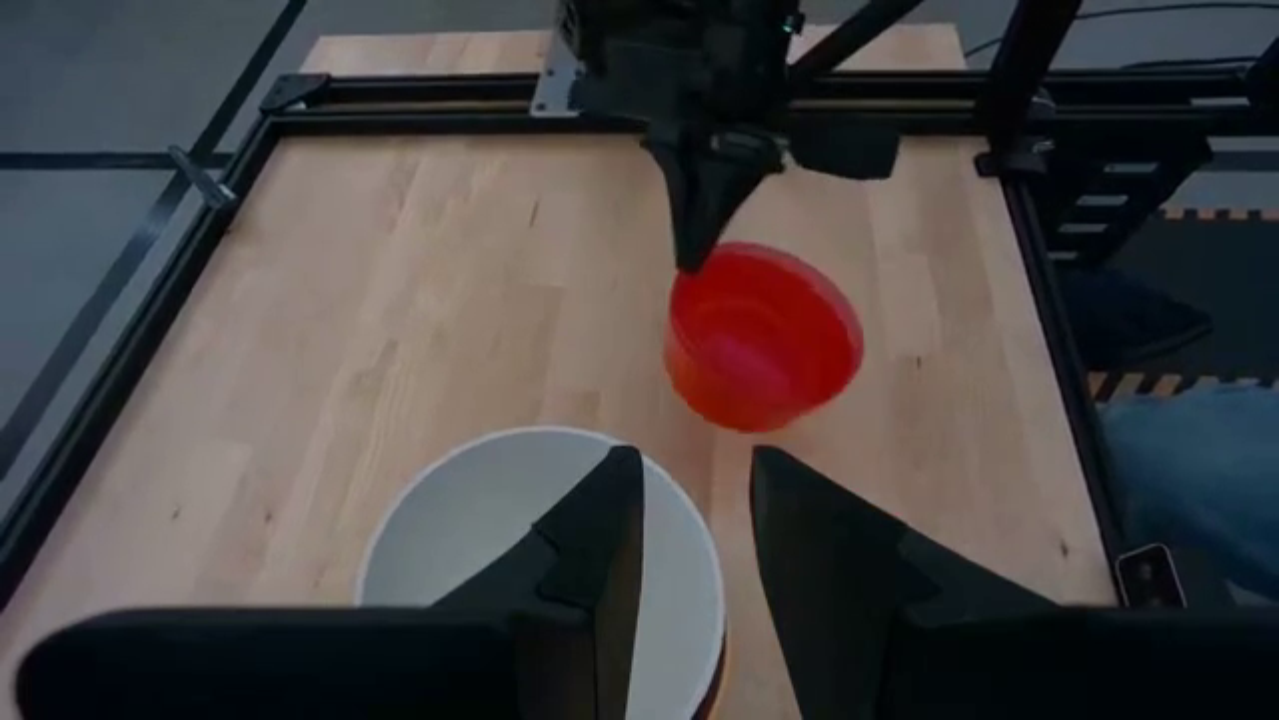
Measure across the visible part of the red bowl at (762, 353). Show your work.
Real size ≈ 11.9 cm
Edges: (678, 391), (831, 282)
Size in pixels = √((831 - 678)² + (391 - 282)²) = 188 px
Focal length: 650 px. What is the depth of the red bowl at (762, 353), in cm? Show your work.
Distance from the camera = focal length × real size / size in pixels = 650 × 11.9 / 188 = 41.1 cm
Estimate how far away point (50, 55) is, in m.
2.20
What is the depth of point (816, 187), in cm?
59.6
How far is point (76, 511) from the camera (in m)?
0.47
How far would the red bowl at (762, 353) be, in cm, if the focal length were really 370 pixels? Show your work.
Distance from the camera = focal length × real size / size in pixels = 370 × 11.9 / 188 = 23.4 cm
